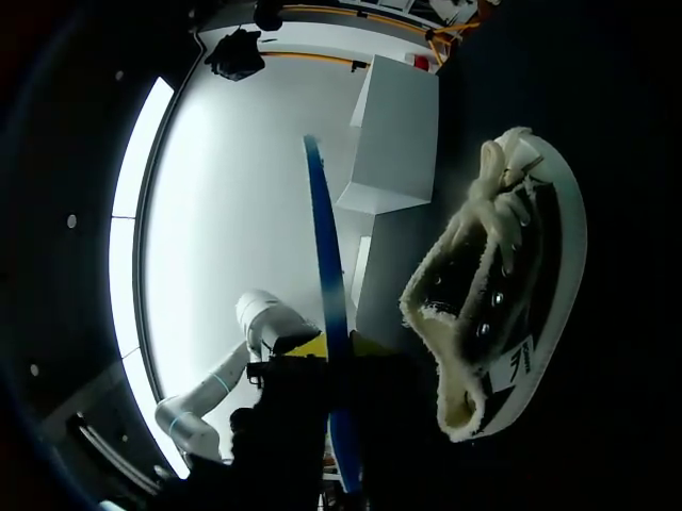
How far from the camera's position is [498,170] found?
11.5 centimetres

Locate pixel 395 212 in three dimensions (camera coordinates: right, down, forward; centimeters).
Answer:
(12.9, -10.1, 52.7)

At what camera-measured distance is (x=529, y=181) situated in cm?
9.9

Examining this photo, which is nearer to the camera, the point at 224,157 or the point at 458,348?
the point at 458,348

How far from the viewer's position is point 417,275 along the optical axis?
0.161 meters

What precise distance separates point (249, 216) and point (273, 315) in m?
1.341

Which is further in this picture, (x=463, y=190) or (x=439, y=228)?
(x=439, y=228)

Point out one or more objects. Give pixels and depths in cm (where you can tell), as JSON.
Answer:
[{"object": "white insole", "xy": [323, 266]}, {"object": "shoe", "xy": [512, 276], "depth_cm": 9.7}]

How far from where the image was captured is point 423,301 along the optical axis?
0.161 m

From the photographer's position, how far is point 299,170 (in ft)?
4.860

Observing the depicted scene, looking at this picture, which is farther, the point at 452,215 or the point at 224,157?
the point at 224,157

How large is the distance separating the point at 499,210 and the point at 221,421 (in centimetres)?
269.0

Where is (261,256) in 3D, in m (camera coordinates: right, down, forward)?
(-0.566, 0.015, 1.498)

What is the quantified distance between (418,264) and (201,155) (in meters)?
1.771

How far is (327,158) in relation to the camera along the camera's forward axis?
149.9cm

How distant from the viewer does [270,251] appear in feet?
4.930

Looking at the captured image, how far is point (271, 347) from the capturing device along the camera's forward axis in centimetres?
22.7

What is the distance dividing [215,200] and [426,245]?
1.562 meters
